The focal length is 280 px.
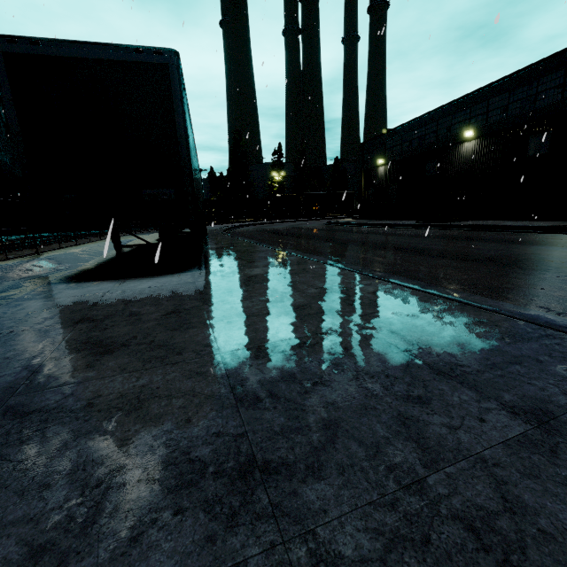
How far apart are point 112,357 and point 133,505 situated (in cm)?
139

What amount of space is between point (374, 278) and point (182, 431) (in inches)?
137

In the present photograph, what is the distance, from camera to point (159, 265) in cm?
654

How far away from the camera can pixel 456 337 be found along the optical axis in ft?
7.23

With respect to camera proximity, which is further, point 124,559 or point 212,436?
point 212,436

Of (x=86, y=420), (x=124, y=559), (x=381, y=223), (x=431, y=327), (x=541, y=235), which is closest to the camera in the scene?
(x=124, y=559)

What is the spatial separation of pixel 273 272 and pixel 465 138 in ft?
67.6

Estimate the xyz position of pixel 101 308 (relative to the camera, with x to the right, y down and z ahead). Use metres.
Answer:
(-2.19, 0.30, 3.41)

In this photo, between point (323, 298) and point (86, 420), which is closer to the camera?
point (86, 420)

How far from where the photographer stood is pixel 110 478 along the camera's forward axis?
1132 millimetres

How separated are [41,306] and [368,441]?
4.21 m

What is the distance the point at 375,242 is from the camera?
11.5m

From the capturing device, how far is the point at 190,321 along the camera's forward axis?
2844 mm

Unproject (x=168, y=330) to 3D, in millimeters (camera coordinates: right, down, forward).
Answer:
(-1069, 433, 2641)

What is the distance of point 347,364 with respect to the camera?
6.20 ft

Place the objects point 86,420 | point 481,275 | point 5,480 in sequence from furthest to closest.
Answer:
point 481,275 > point 86,420 > point 5,480

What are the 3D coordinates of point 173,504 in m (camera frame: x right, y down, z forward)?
(-0.40, 0.79, 1.02)

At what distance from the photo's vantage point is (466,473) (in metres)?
1.08

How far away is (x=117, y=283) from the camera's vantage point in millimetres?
4832

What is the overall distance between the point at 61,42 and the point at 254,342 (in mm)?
5646

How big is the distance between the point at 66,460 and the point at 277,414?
37.1 inches

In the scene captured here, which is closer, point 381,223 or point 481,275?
point 481,275

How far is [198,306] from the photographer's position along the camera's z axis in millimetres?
3322
